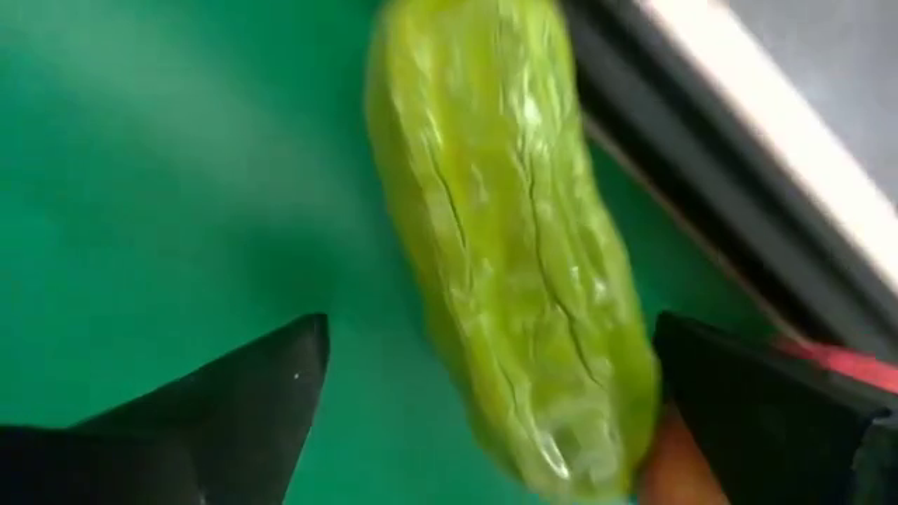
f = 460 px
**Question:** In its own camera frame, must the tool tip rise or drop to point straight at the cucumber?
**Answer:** up

